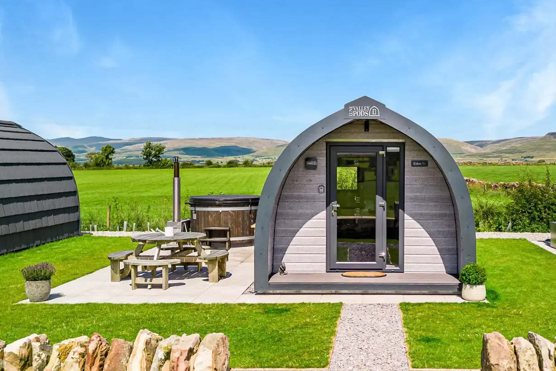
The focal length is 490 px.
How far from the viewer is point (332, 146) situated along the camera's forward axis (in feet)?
31.3

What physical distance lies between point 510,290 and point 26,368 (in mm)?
8046

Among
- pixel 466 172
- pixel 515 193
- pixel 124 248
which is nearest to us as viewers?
pixel 124 248

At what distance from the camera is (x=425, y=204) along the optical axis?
936 cm

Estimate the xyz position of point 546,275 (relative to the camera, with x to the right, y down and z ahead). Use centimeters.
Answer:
(588, 197, 1010)

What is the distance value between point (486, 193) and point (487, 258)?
1248cm

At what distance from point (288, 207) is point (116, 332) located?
12.8 ft

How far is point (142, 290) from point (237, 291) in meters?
1.87

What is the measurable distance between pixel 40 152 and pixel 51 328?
10.6 meters

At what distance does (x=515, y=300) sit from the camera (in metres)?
8.22

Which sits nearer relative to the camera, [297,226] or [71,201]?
[297,226]

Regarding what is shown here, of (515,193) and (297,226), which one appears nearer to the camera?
(297,226)

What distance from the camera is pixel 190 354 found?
12.8 ft

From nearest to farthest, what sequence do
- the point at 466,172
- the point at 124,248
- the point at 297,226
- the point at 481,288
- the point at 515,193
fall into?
the point at 481,288, the point at 297,226, the point at 124,248, the point at 515,193, the point at 466,172

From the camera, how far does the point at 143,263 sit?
9.83 metres

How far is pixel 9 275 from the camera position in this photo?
1148 centimetres

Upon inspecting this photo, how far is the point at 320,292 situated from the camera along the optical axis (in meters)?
9.02

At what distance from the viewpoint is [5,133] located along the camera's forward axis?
16.4m

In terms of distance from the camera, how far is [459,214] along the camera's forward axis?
854 centimetres

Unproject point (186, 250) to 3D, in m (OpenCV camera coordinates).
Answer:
(-2.09, 1.52, 11.74)

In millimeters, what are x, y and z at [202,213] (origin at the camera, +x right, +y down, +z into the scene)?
(-2035, 783, 13785)

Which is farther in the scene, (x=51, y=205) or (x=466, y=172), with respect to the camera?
(x=466, y=172)

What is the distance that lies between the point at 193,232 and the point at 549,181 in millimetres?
12868
